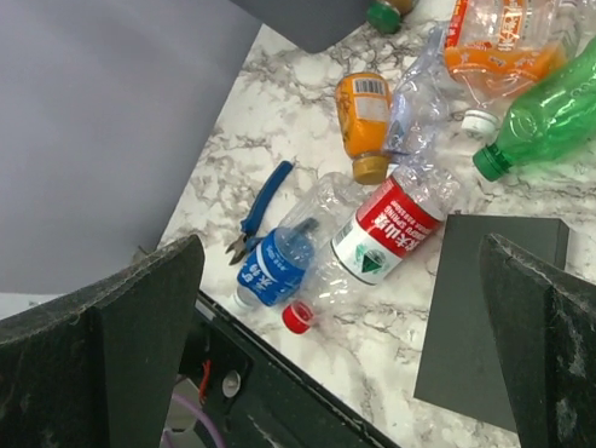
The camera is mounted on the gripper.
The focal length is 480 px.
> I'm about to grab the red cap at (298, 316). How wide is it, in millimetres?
~31 millimetres
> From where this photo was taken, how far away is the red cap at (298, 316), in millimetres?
~478 millimetres
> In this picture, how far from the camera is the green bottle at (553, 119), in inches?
~14.5 inches
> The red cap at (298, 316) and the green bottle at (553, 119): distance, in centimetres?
~30.2 centimetres
